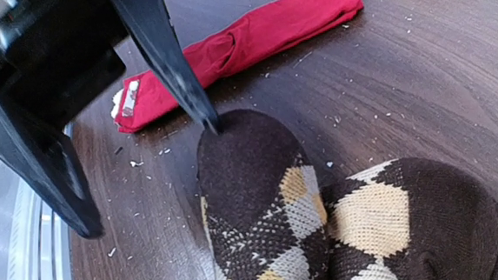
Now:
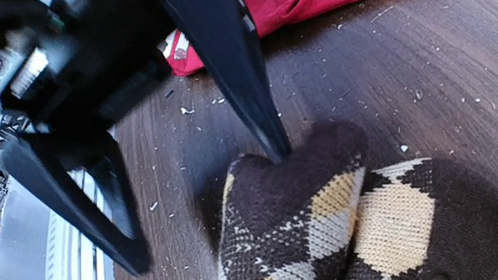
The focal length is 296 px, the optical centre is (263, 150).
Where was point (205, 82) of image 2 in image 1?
[151, 136]
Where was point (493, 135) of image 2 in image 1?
[405, 138]
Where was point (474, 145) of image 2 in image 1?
[389, 150]
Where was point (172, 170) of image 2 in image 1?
[127, 217]
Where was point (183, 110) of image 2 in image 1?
[133, 163]
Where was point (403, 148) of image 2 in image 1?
[329, 164]
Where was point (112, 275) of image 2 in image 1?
out of view
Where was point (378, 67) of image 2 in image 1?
[301, 103]
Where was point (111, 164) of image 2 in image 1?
moved
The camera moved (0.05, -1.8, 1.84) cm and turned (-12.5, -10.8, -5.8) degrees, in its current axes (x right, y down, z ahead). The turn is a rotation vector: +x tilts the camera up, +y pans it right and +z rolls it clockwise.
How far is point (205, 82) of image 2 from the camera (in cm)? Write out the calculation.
Same point in image 1: (151, 136)
Lens distortion: too large to triangulate
Depth ≈ 21.6 cm
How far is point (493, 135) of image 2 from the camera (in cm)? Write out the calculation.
Same point in image 1: (405, 138)
Lens distortion: too large to triangulate
Depth ≈ 9.5 cm
